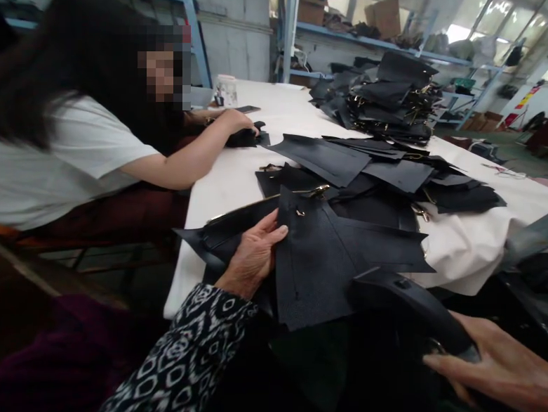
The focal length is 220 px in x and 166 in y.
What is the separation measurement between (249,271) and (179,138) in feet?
2.08

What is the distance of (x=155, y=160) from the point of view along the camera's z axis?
57.2 centimetres

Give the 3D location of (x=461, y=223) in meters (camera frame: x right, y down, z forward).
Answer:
(0.443, 0.059, 0.428)

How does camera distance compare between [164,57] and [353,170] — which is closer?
[353,170]

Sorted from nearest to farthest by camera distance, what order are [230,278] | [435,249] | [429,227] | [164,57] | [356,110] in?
[230,278]
[435,249]
[429,227]
[164,57]
[356,110]

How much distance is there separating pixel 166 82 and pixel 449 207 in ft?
2.81

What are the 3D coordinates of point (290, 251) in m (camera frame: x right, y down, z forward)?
(0.026, 0.089, 0.328)

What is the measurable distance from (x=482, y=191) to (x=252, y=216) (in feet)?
1.99

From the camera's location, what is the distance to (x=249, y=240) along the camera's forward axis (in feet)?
1.08

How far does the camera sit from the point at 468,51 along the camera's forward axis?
104.27 inches

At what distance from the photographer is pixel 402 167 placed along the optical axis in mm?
482

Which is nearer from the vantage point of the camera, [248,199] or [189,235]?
[189,235]

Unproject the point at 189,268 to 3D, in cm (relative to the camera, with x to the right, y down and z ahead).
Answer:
(-12.2, 12.6, 38.6)

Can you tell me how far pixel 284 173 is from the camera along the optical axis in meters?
0.60

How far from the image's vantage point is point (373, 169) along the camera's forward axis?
1.618 ft

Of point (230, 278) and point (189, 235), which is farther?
point (189, 235)

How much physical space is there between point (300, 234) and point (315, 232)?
27 millimetres

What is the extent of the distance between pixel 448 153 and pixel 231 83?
3.734ft

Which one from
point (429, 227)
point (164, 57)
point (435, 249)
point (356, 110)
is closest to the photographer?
point (435, 249)

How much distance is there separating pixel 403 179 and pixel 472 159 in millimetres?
764

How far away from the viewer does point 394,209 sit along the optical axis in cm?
45.9

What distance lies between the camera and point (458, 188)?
438mm

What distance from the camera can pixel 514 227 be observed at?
35.0cm
